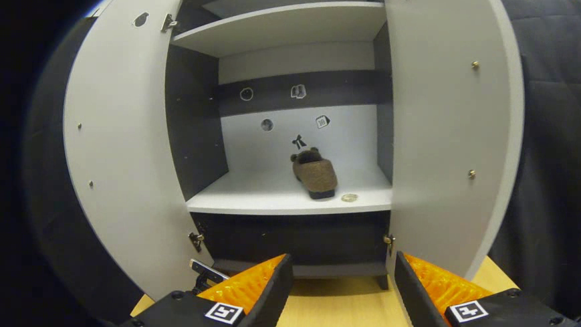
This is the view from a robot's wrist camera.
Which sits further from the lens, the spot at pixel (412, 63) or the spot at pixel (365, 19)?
The spot at pixel (365, 19).
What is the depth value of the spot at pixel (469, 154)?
12.9cm.
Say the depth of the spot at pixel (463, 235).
13.5cm.
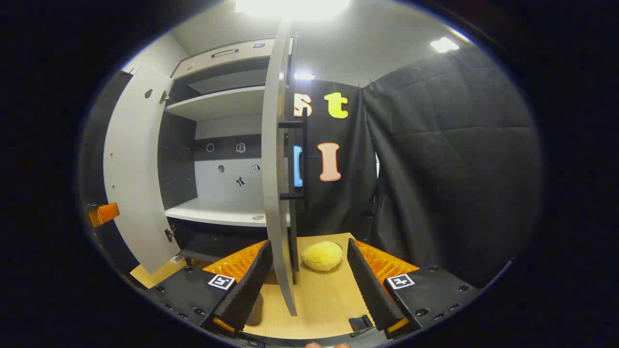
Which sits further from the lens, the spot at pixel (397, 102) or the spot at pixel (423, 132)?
The spot at pixel (397, 102).
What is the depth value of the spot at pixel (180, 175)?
50.6cm.
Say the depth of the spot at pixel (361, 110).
120.1cm.
